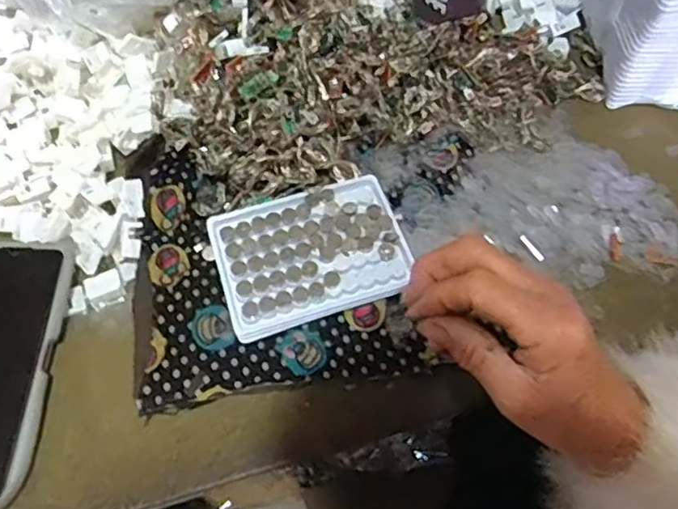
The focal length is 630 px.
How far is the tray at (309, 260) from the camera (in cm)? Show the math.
Opposite edges: (221, 283), (402, 231)
Physical size ≈ 13.3 cm
Size in the image = √((402 − 221)² + (283 − 231)²) = 188 px
Depth = focal length × physical size / size in the image = 630 × 13.3 / 188 = 44.6 cm
